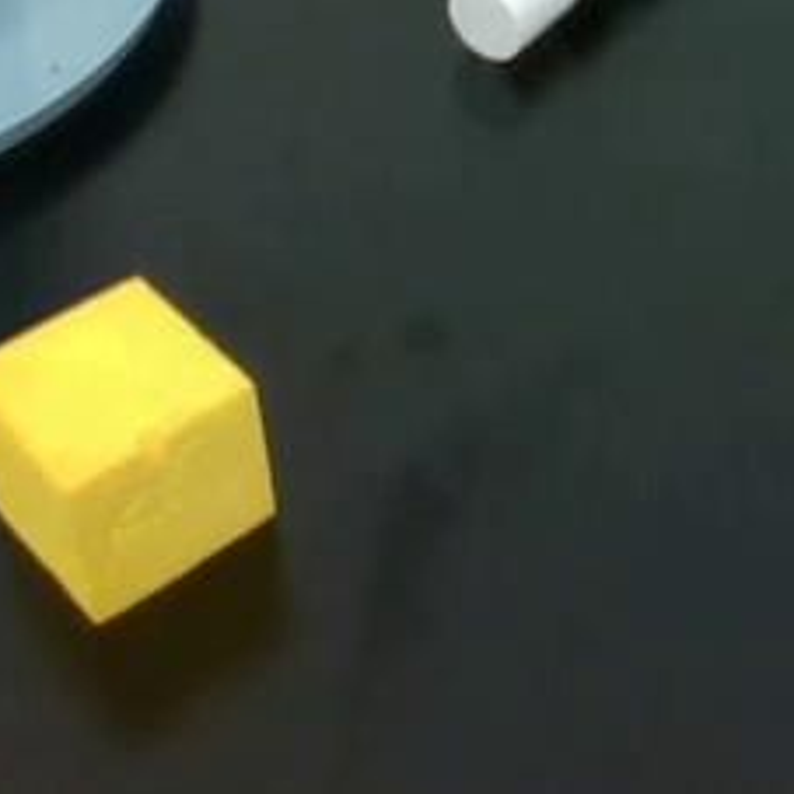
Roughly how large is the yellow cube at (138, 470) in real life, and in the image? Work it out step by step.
Actual span ≈ 4.9 cm
Edge pixels: (44, 319), (198, 565)
Span in the image = √((198 − 44)² + (565 − 319)²) = 290 px
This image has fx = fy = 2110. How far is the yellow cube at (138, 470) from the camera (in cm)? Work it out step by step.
Depth = focal length × actual span / span in the image = 2110 × 4.9 / 290 = 35.7 cm
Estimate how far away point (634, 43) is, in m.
0.471
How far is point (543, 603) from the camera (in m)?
0.352
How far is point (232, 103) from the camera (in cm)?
45.2
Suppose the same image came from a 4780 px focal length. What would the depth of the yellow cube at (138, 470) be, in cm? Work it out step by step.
Depth = focal length × actual span / span in the image = 4780 × 4.9 / 290 = 80.8 cm
